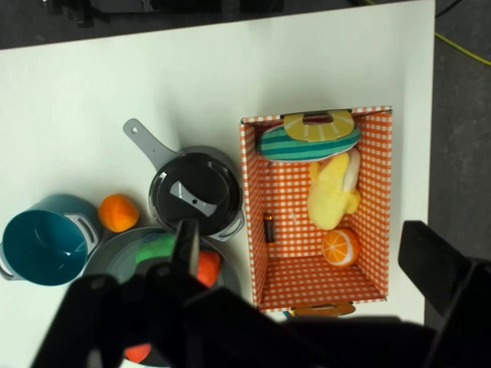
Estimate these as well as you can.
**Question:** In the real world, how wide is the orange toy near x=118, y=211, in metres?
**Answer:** 0.056 metres

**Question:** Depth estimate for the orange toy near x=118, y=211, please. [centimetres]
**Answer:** 53.4 centimetres

